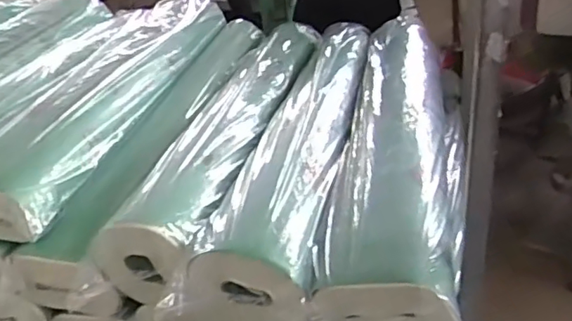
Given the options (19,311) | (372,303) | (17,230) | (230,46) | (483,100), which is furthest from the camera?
(230,46)

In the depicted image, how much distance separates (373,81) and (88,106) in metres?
0.741

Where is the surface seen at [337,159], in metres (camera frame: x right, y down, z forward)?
(0.120, -0.002, 1.288)

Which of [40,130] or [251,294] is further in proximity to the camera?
[40,130]

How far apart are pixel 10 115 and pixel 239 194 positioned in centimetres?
64.9

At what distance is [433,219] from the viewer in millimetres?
1071

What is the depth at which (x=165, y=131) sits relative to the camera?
1546mm

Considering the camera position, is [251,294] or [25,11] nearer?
[251,294]

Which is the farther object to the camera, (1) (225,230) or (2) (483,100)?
(1) (225,230)

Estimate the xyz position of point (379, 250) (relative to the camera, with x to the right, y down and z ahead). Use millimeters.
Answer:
(164, 157, 965)

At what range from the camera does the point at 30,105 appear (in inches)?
55.09

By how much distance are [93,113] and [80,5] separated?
923mm

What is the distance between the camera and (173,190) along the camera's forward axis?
1.149 metres

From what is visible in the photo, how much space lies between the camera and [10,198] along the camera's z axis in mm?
1102

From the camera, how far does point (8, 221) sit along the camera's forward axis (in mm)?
1114

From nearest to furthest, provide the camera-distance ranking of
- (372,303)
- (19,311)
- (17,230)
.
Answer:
(372,303) → (17,230) → (19,311)

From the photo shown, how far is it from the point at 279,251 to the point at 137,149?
586 mm

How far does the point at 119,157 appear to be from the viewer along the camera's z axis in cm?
134.4

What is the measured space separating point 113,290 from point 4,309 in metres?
0.280

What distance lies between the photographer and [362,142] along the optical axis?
1.300m

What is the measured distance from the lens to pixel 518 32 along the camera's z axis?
2.333 m

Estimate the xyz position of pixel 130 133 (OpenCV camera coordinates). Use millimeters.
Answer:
(-385, -68, 1421)

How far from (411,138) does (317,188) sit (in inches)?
11.12
